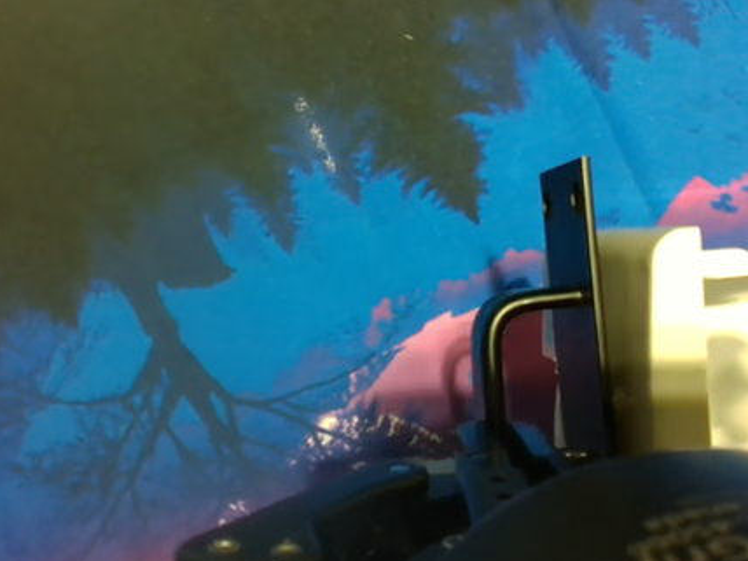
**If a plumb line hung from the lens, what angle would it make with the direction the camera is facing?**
Around 4°.

